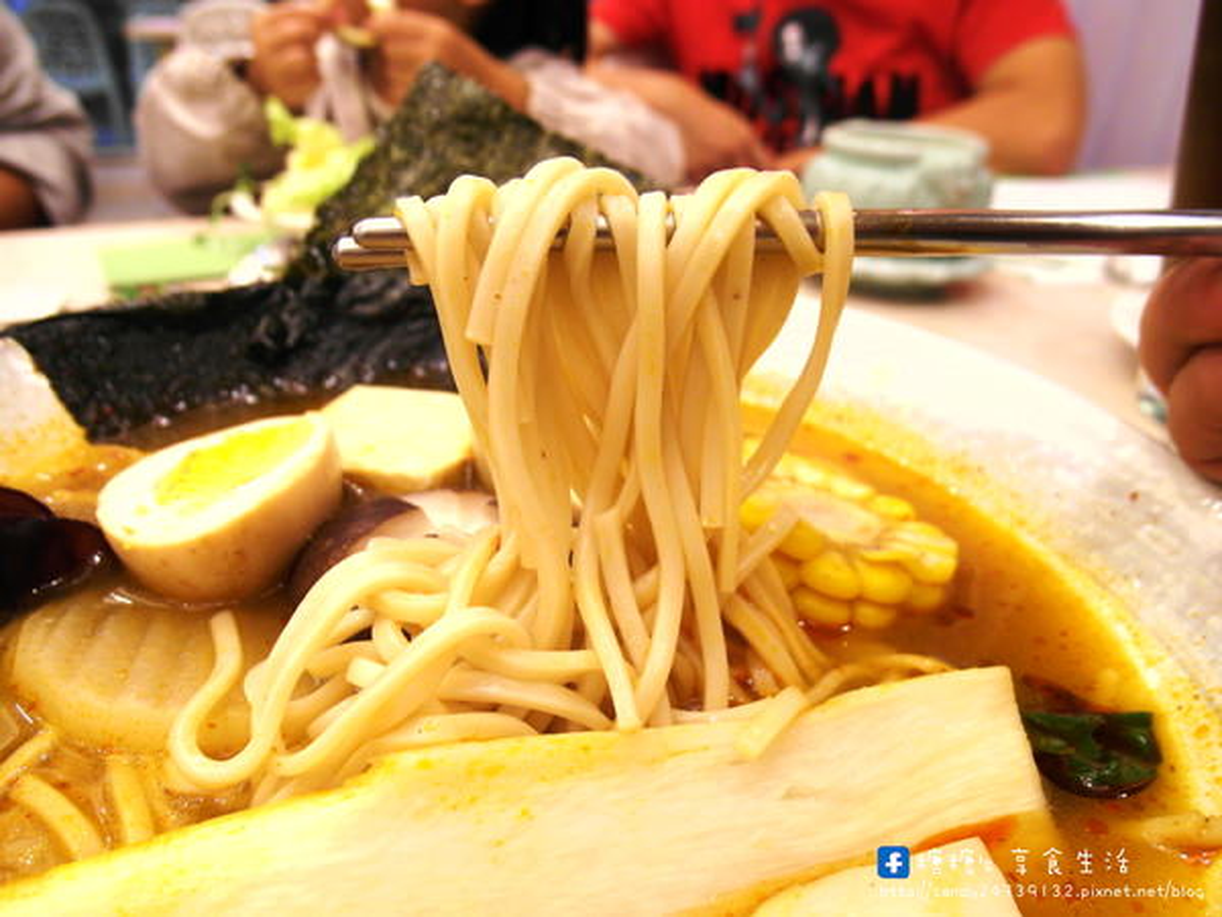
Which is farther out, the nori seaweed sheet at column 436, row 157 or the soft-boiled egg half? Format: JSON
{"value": "nori seaweed sheet"}
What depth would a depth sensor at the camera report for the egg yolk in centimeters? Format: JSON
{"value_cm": 27.3}
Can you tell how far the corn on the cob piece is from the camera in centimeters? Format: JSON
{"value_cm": 27.0}
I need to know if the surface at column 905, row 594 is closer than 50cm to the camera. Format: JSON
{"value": true}
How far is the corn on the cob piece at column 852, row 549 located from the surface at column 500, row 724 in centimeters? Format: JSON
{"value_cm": 9.3}
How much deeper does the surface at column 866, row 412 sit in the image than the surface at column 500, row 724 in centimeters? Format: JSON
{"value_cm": 11.6}
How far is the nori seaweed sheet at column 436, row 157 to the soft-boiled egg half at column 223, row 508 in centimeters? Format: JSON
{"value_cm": 14.5}
